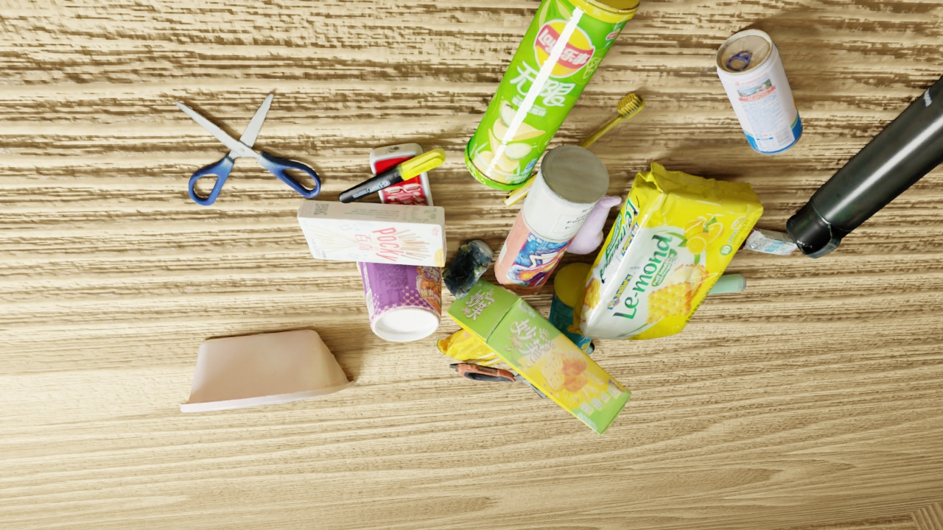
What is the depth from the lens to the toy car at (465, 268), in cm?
85.5
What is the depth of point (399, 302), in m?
0.776
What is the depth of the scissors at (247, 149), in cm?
66.8
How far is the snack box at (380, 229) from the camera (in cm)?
75.5
